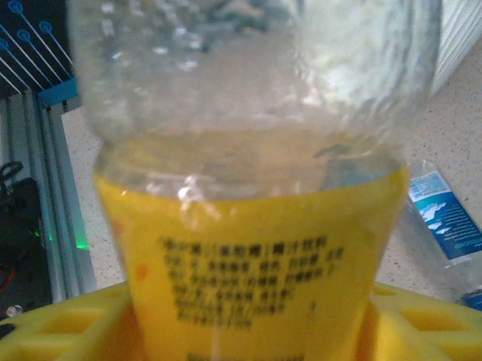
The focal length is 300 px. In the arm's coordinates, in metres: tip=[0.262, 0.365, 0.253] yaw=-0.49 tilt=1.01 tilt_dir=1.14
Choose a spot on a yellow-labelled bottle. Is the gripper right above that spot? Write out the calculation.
Yellow-labelled bottle: at (256, 256)
Where the gripper would land: (246, 292)
Error right in the image ≈ 0.007 m
Error up in the image ≈ -0.004 m
Image right, in the arm's axes = (cos(yaw), sin(yaw)) = (cos(-0.49), sin(-0.49)) = (0.882, -0.471)
Image up, in the arm's axes = (-sin(yaw), cos(yaw)) = (0.471, 0.882)
Move = error right * image right + error up * image up = 0.007 * (0.882, -0.471) + (-0.004) * (0.471, 0.882) = (0.004, -0.007) m
New position = tip + move = (0.262, 0.365) + (0.004, -0.007) = (0.266, 0.358) m
Distance to move = sqrt(0.004^2 + (-0.007)^2) = 0.008 m
Lined up (within 0.02 m)? 0.008 < 0.02, so yes
